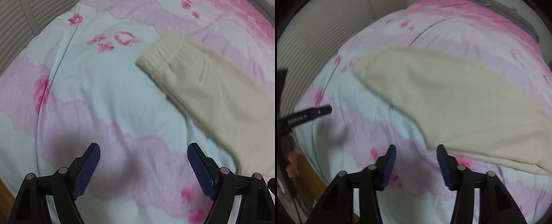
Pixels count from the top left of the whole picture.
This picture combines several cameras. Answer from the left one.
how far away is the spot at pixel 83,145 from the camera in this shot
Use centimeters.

Depth: 19.5 centimeters.

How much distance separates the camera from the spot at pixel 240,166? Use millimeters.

I'd estimate 196 millimeters.

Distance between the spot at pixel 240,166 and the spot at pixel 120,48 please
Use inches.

I'd say 14.2 inches.

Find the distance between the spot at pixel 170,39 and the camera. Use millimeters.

I'd say 242 millimeters.

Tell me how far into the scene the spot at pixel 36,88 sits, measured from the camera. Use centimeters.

The camera is 18.2 centimeters from the spot at pixel 36,88.

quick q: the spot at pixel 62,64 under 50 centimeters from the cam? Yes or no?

yes

